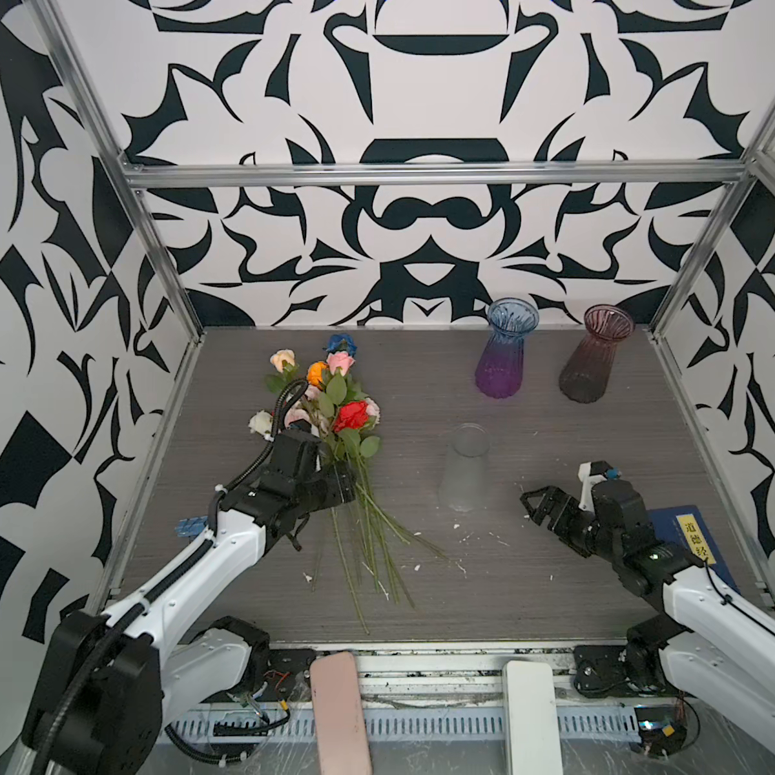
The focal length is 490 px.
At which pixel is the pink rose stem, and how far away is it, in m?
(338, 362), 1.041 m
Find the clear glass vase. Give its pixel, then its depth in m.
(463, 487), 0.954 m
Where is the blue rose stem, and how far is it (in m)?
(338, 342), 1.108 m
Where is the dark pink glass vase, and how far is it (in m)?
(586, 375), 1.050 m
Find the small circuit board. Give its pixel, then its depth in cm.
(661, 730), 71.7 cm
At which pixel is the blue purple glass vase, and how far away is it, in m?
(500, 360), 1.105 m
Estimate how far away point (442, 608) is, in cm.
82.3
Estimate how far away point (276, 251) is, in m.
1.122
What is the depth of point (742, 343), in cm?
99.7
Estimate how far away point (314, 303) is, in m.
1.235
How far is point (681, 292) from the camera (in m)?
1.181
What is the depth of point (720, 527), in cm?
91.1
